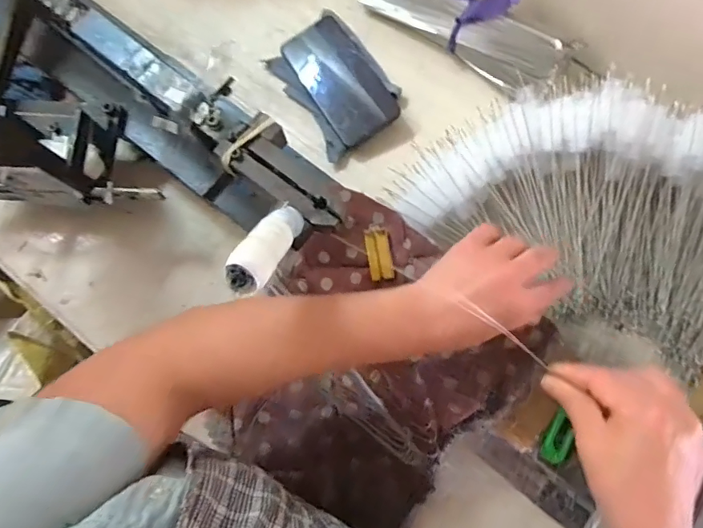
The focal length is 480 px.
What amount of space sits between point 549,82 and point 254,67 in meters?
0.345

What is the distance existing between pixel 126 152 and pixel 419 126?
333mm

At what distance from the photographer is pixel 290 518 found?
12.88 inches

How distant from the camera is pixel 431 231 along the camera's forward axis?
0.496 meters

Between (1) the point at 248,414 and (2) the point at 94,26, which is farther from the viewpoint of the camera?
(1) the point at 248,414

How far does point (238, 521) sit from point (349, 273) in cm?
24.3

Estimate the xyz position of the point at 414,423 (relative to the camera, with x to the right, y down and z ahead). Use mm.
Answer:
(64, 158, 478)

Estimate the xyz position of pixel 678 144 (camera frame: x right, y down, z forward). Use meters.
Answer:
(0.329, -0.120, 0.458)

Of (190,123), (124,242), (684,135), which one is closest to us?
(190,123)

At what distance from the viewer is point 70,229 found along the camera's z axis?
58.7 centimetres

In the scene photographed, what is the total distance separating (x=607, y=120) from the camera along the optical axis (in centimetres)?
45.6

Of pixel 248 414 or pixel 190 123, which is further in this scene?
pixel 248 414

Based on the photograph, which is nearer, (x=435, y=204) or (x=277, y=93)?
(x=435, y=204)

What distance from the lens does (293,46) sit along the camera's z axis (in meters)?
0.586

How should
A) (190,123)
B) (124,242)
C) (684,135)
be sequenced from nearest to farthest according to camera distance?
1. (190,123)
2. (684,135)
3. (124,242)

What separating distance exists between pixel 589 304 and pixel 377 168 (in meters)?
0.277

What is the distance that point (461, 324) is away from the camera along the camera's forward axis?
0.362 meters

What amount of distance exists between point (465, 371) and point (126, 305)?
0.371m

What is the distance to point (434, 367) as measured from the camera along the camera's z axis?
451mm

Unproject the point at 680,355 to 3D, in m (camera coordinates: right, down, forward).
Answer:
(0.342, 0.095, 0.477)

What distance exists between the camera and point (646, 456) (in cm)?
26.9

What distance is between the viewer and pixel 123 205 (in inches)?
23.13

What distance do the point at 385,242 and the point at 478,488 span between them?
0.258 meters
